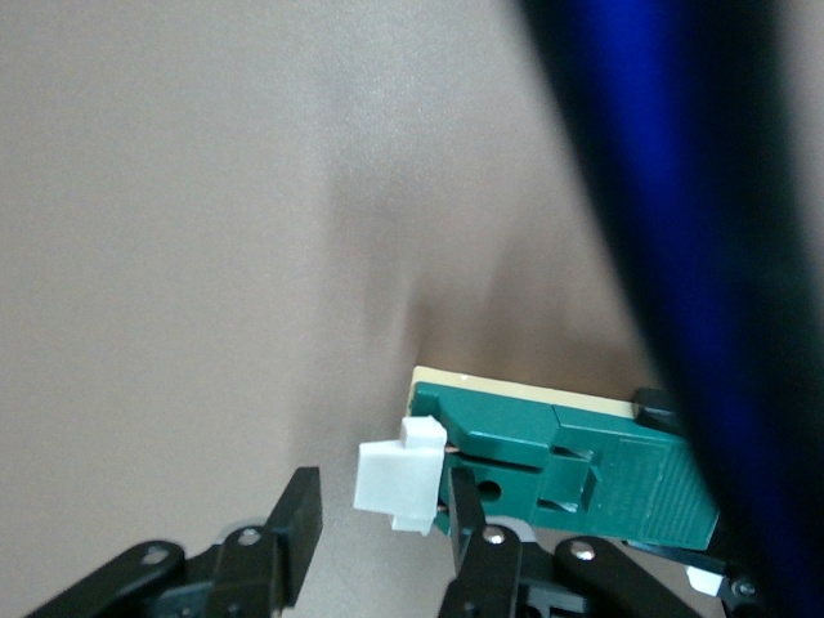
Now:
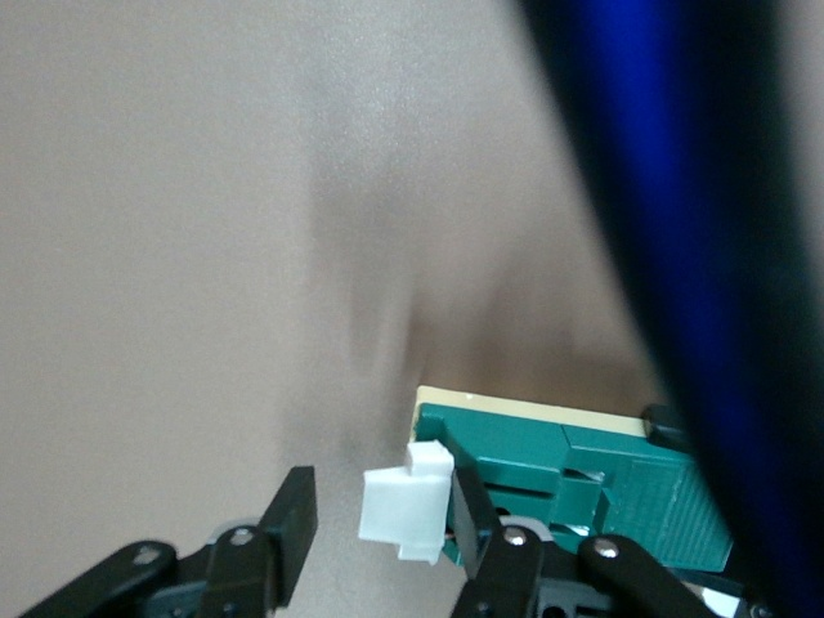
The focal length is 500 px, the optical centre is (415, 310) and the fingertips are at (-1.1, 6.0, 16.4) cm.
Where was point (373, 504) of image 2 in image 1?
[368, 475]
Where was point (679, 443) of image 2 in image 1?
[666, 425]
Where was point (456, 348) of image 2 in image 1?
[451, 329]
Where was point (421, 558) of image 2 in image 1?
[414, 529]
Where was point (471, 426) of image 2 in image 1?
[465, 404]
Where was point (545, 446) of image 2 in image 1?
[535, 423]
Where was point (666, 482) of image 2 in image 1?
[652, 461]
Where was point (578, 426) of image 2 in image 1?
[569, 407]
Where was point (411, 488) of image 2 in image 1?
[405, 460]
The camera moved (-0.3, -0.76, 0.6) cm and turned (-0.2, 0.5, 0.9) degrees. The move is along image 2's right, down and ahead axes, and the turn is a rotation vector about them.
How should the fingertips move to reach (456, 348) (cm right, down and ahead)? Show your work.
In image 1: (451, 329)
Lens distortion: small
Without the rotation = (451, 329) rotated by (0.2, -0.5, -0.9) degrees = (447, 327)
Parallax in y = 327 - 348 = -21 px
Pixels from centre = 327 - 310 = 17 px
Depth = (focal length · move down - pixels from centre · move ahead) / parallax = (500 · (-0.76) - 17 · 0.6) / (-21) = (-380 - 10.2) / (-21) = -390.2 / (-21) = 18.6 cm
Right of the camera = (x - centre x) · depth / focal length = (456 - 415) · 18.6 / 500 = 1.5 cm
Down from the camera = (y - centre y) · depth / focal length = (348 - 310) · 18.6 / 500 = 1.4 cm
Offset = (right, down, depth) - fingertips = (1.5, 1.4, 18.6) - (-1.1, 6.0, 16.4) = (2.6, -4.6, 2.2) cm
Would closing now pinch that exact spot? no
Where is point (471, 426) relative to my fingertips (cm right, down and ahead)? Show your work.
In image 1: (465, 404)
Lens distortion: small
Without the rotation = (465, 404) rotated by (0.2, -0.5, -0.9) degrees = (462, 401)
Parallax in y = 401 - 426 = -25 px
Pixels from centre = 401 - 310 = 91 px
Depth = (focal length · move down - pixels from centre · move ahead) / parallax = (500 · (-0.76) - 91 · 0.6) / (-25) = (-380 - 54.6) / (-25) = -434.6 / (-25) = 17.4 cm
Right of the camera = (x - centre x) · depth / focal length = (471 - 415) · 17.4 / 500 = 1.9 cm
Down from the camera = (y - centre y) · depth / focal length = (426 - 310) · 17.4 / 500 = 4.0 cm
Offset = (right, down, depth) - fingertips = (1.9, 4.0, 17.4) - (-1.1, 6.0, 16.4) = (3.0, -2.0, 1.0) cm
Would closing now pinch that exact spot? maybe
